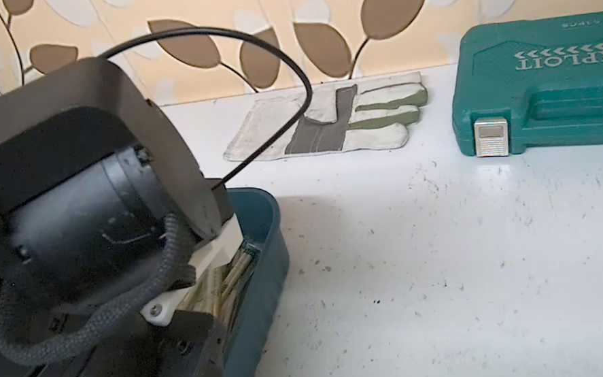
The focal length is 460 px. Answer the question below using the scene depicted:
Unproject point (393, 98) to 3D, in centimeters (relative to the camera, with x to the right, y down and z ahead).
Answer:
(12.1, -10.7, 57.1)

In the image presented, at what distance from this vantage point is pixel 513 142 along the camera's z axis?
1.417 feet

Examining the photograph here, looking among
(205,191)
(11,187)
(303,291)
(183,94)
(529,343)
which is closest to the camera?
(11,187)

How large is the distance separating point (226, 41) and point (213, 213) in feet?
1.85

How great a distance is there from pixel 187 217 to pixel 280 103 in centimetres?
51.5

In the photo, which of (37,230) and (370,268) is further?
(370,268)

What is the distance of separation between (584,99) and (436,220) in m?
0.18

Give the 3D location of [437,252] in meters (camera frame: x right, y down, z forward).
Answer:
(0.123, 0.053, 0.397)

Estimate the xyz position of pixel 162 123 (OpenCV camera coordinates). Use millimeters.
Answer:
(-51, -23, 178)

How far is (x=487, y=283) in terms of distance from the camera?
1.175ft

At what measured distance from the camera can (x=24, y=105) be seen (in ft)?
0.48

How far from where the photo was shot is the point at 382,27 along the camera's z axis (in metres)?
0.62

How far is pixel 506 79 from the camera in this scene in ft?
1.48

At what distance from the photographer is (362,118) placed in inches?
22.17

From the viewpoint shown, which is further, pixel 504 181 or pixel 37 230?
pixel 504 181

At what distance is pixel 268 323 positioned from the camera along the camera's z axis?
1.308 feet

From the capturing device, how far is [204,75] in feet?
2.44

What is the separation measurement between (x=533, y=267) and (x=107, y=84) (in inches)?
13.19

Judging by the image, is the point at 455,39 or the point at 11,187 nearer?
the point at 11,187

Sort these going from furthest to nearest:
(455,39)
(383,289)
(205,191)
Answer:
1. (455,39)
2. (383,289)
3. (205,191)

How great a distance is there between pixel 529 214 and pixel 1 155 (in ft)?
1.27

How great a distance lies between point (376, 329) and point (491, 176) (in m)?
0.19

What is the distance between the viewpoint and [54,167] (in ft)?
0.46
